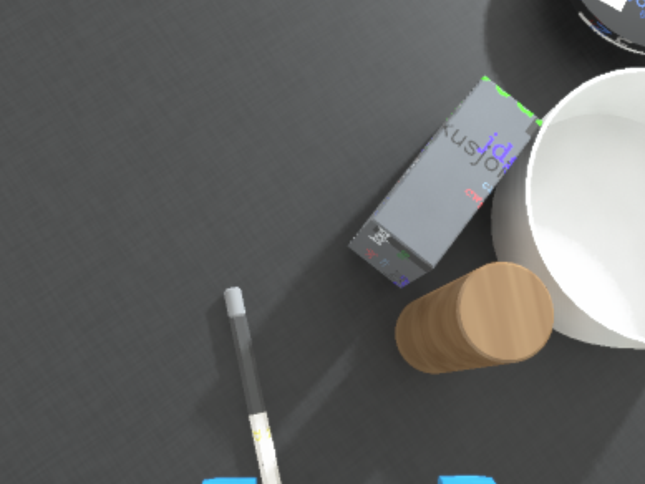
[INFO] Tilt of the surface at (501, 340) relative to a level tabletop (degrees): 0
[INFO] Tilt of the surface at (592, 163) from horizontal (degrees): 0
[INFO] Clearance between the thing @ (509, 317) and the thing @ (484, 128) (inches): 0.3
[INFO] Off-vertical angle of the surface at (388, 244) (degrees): 1
